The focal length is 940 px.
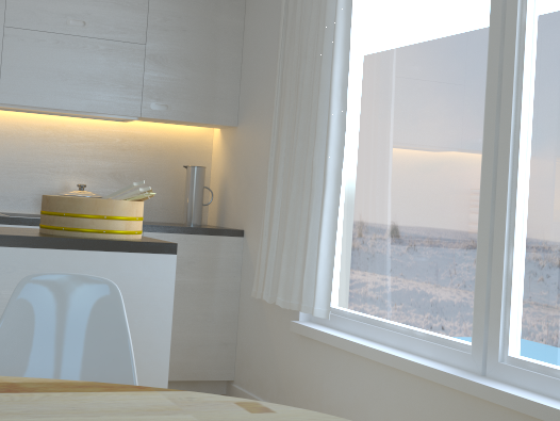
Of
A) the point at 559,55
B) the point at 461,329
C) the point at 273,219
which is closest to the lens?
the point at 559,55

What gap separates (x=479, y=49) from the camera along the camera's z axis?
3.66m

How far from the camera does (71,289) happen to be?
238cm

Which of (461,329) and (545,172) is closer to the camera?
(545,172)

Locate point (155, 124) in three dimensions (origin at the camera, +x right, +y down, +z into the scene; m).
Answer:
(-0.76, -0.53, 5.75)

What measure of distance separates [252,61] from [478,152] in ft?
6.86

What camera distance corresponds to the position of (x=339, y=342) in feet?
13.9

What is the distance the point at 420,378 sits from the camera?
374cm

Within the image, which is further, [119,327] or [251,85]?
[251,85]

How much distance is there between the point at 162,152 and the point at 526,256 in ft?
9.58

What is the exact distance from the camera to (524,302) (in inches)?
132

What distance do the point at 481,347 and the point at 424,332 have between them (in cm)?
41

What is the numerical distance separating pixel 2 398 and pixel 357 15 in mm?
3218

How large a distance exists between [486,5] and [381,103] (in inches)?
31.0

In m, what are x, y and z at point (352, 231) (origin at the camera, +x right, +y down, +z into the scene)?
(0.34, 0.10, 4.46)

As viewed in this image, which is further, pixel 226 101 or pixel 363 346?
pixel 226 101

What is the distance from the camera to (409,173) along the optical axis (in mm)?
4054

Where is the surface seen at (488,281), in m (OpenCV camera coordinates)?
(0.75, 0.26, 3.50)

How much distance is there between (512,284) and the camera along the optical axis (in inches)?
134

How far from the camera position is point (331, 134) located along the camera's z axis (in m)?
4.35

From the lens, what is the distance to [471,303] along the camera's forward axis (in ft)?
11.9

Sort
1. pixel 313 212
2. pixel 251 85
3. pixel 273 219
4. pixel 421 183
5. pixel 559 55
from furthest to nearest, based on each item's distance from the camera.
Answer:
pixel 251 85, pixel 273 219, pixel 313 212, pixel 421 183, pixel 559 55

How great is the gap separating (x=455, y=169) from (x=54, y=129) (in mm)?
2666
